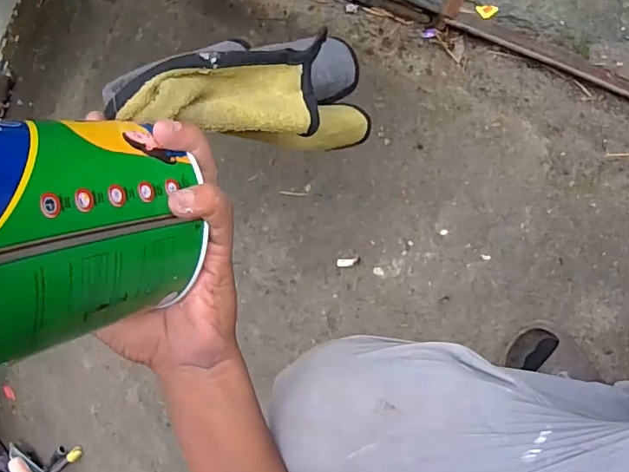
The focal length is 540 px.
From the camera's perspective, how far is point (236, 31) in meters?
0.875

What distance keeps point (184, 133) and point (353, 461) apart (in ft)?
0.706

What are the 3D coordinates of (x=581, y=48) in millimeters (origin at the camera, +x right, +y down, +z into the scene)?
(334, -253, 605)

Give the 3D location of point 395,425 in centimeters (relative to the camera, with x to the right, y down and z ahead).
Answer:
(4.7, 11.8, 31.6)

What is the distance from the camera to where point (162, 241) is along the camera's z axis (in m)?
0.233

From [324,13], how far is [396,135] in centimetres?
24.0

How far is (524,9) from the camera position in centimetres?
64.0

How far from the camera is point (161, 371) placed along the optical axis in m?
0.300

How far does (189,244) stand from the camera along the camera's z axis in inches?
9.95

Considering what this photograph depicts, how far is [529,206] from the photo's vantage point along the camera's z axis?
631mm

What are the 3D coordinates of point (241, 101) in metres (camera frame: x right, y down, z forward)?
(-0.041, -0.071, 0.279)

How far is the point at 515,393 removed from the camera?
1.149 feet

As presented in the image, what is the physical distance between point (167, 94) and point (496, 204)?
505 mm

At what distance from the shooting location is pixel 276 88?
308 mm

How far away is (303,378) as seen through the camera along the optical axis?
349 millimetres

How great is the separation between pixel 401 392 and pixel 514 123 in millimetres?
447

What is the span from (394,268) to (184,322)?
0.475 m

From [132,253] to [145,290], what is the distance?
0.082 feet
